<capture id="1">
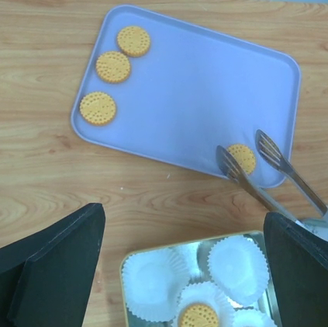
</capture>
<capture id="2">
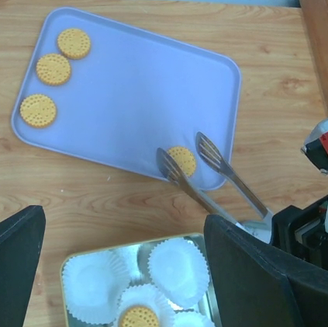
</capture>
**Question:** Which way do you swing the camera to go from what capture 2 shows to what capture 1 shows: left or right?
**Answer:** Left

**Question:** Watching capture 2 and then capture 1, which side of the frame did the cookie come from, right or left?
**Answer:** Left

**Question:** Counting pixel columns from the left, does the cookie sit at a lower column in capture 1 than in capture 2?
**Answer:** No

